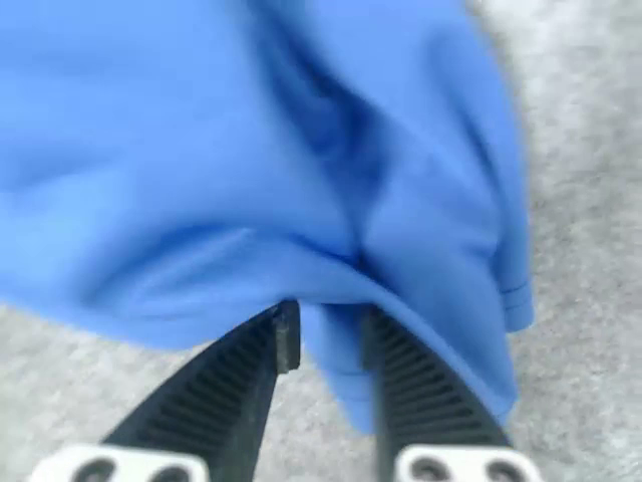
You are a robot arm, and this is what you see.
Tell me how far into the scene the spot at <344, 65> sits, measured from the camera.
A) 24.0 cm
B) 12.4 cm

B

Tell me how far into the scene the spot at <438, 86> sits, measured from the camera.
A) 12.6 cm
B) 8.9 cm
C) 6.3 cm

A

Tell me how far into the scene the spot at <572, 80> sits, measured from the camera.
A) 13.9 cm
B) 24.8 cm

A

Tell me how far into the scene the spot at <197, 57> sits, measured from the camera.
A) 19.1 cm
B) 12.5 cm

B

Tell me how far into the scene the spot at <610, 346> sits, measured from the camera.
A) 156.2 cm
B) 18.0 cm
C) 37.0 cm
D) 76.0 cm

B

